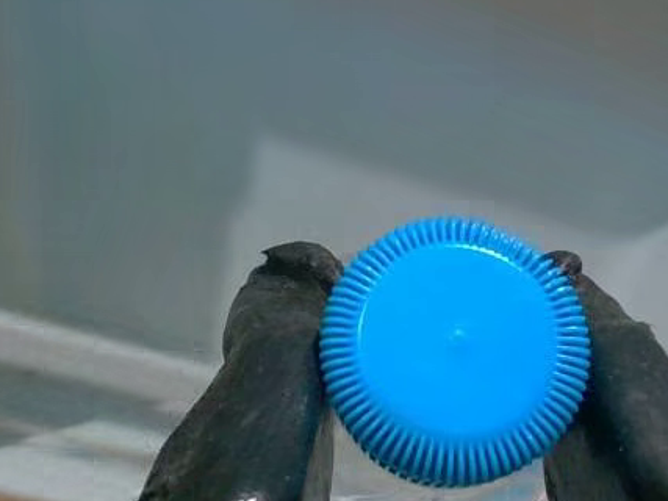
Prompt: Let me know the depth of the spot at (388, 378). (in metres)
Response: About 0.071 m

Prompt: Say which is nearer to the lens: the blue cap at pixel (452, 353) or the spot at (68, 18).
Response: The blue cap at pixel (452, 353)

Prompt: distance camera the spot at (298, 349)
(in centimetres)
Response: About 7.2 cm

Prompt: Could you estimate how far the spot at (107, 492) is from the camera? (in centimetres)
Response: About 32.7 cm

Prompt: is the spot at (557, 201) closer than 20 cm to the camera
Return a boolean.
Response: False

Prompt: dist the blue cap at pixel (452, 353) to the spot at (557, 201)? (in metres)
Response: About 0.215 m

